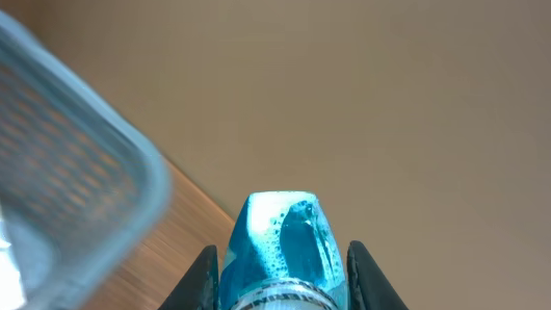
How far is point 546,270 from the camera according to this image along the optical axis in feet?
1.96

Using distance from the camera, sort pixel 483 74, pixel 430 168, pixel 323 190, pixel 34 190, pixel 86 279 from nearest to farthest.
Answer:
pixel 86 279 → pixel 34 190 → pixel 483 74 → pixel 430 168 → pixel 323 190

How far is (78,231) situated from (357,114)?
17.42 inches

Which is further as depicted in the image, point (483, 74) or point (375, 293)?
point (483, 74)

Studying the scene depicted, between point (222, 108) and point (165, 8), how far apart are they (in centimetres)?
20.0

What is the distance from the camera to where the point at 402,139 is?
1.850 feet

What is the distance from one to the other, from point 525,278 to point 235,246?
2.451 ft

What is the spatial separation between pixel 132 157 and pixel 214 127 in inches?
12.84

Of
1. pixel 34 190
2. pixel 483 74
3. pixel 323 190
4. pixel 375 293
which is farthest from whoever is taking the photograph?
pixel 323 190

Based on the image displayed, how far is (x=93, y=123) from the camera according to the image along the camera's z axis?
365mm

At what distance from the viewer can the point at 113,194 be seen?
15.06 inches

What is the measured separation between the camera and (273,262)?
0.255 ft

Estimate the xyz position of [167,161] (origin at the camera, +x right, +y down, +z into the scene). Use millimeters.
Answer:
(-234, 14, 744)

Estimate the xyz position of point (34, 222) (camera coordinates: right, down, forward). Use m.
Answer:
(-0.320, 0.089, 0.458)

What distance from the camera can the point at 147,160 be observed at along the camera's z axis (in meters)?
0.36

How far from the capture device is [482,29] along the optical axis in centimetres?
44.3

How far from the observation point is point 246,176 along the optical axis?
0.72 metres

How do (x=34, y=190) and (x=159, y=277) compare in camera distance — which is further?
(x=159, y=277)

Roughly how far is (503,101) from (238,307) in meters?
0.55

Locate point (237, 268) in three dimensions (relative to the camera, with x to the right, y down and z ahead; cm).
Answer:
(-0.9, 2.7, 8.1)

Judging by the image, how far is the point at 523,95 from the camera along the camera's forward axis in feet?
1.53

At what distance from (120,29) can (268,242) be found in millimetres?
666

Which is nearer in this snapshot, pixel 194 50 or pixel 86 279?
pixel 86 279
